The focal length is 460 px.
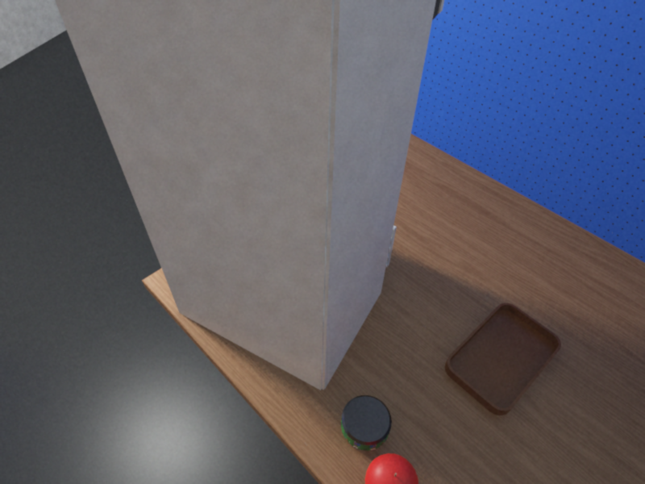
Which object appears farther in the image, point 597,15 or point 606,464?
point 597,15

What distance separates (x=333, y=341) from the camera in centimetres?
76.5

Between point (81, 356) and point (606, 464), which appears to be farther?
point (81, 356)

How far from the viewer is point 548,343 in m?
0.921

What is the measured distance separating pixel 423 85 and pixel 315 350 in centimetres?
83.3

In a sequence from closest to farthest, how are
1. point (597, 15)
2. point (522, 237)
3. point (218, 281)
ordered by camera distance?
point (218, 281) → point (597, 15) → point (522, 237)

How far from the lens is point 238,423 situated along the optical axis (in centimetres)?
172.9

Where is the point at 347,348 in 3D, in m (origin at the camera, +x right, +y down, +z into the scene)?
(0.049, 0.206, 0.903)

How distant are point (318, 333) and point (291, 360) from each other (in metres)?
0.150

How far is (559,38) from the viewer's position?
945mm

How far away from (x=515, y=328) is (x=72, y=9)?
0.902m

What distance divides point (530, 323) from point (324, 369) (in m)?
0.448

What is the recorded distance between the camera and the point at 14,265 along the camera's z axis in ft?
7.227

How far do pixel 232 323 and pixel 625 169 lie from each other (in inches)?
34.48

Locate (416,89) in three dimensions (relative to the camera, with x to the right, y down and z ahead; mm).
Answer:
(126, -205, 625)

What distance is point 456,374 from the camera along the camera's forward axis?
85.4 centimetres

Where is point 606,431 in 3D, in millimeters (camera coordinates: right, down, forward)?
(497, 332, 811)

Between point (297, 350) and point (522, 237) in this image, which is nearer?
point (297, 350)

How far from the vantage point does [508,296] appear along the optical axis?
0.998m

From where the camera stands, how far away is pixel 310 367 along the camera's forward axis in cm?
80.8

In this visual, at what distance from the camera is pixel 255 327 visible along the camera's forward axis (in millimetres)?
812

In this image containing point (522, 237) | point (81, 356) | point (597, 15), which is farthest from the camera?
point (81, 356)

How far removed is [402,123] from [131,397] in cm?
162.4
